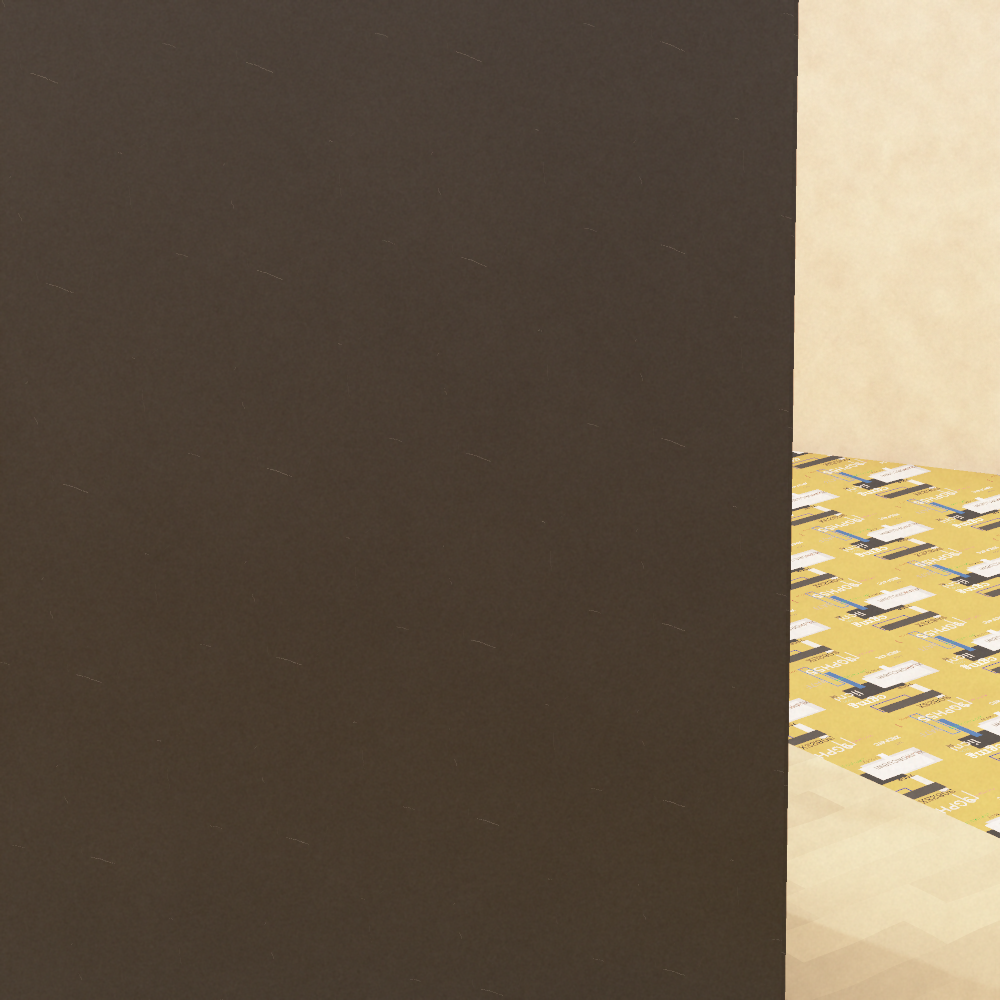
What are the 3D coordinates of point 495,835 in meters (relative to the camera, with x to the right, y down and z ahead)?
(-0.002, 0.137, 1.090)

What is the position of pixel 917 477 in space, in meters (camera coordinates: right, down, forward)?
(0.636, -0.034, 4.056)

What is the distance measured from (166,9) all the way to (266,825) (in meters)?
0.327

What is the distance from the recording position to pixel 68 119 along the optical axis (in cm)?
96.9

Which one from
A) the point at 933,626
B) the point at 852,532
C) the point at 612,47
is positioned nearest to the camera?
the point at 612,47

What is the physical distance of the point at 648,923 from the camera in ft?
3.659

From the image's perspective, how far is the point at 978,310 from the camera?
3998mm

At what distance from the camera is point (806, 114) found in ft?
13.207

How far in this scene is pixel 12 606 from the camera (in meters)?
1.022

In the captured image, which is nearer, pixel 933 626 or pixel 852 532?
pixel 933 626

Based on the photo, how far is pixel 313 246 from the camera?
1.000 metres

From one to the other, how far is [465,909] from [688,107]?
34.0cm

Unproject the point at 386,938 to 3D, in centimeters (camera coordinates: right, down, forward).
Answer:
(-4.7, 18.0, 109.5)

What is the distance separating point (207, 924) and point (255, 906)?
0.81 inches

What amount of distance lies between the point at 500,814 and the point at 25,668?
0.202 meters

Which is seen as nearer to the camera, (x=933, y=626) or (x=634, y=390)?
(x=634, y=390)

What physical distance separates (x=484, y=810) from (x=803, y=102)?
306.1 centimetres

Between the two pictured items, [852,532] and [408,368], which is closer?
[408,368]

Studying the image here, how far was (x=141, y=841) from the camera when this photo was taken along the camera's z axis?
106.1cm

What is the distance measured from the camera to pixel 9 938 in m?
1.063

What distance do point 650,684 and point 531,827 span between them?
77 millimetres

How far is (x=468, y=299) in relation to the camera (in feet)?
3.340

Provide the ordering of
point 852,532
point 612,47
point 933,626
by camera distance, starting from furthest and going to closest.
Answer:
point 852,532 > point 933,626 > point 612,47
